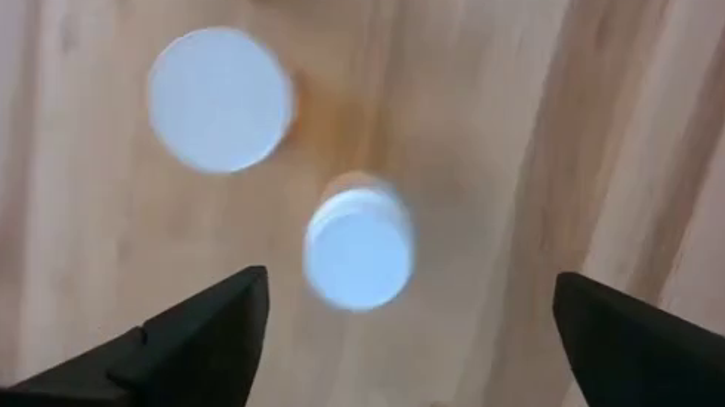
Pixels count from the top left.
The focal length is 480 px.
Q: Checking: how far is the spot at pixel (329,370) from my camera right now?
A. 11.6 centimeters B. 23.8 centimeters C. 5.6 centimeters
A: B. 23.8 centimeters
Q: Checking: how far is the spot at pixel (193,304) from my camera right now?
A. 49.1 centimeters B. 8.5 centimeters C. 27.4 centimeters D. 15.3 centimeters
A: B. 8.5 centimeters
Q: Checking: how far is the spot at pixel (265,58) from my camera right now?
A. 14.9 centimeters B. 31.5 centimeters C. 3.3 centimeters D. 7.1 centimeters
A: A. 14.9 centimeters
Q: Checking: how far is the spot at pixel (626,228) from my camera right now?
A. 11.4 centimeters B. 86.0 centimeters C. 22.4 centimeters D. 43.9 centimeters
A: C. 22.4 centimeters
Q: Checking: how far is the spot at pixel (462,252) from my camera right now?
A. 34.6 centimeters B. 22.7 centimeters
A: B. 22.7 centimeters
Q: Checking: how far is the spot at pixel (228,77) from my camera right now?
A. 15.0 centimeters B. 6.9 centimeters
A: A. 15.0 centimeters
